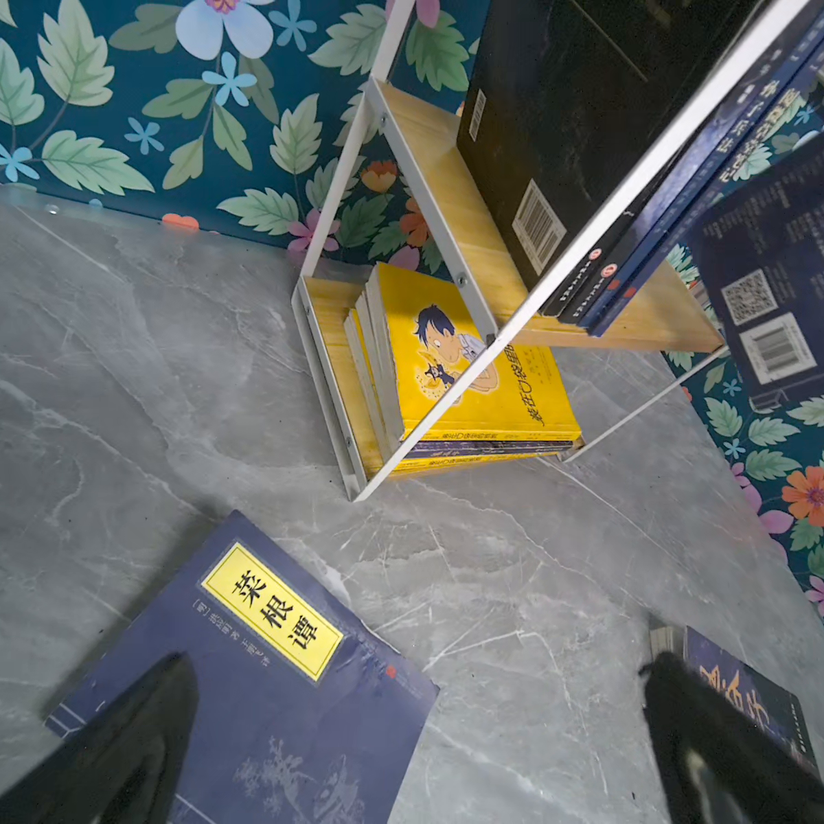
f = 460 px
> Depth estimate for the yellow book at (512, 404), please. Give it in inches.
16.7 in.
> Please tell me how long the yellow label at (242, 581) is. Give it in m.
0.092 m.
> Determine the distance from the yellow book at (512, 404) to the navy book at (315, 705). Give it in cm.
26.9 cm.
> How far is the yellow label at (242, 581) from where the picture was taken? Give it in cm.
29.0 cm.
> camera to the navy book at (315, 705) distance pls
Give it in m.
0.283 m.
